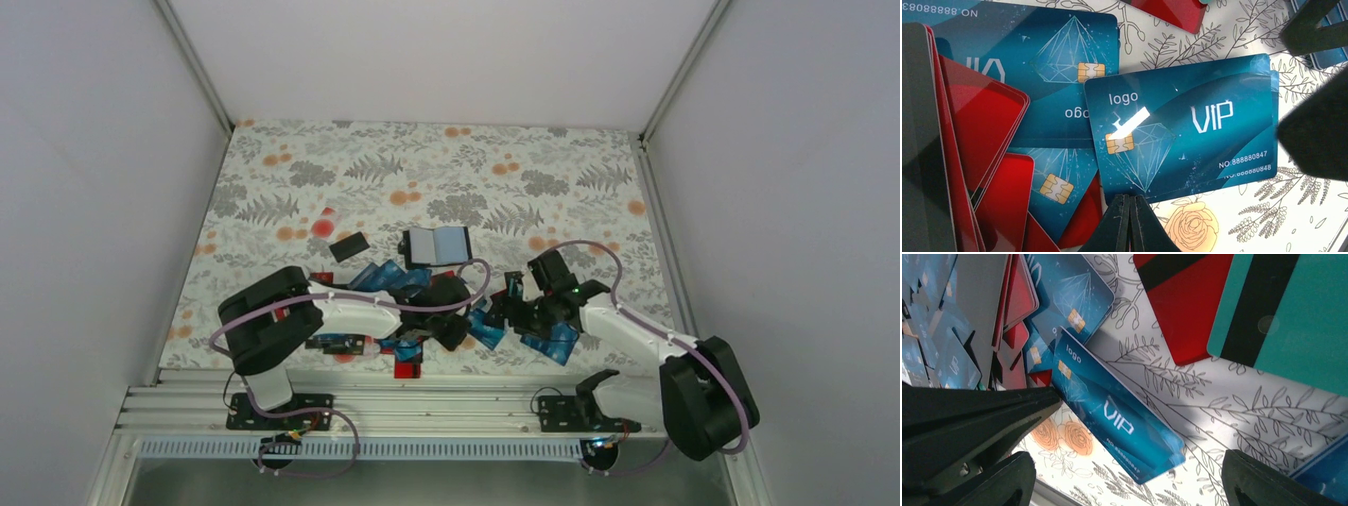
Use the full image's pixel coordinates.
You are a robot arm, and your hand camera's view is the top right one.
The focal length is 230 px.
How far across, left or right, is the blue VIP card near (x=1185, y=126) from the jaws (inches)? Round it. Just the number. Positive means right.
1
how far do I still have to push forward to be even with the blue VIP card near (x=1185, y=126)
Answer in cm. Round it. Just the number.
2
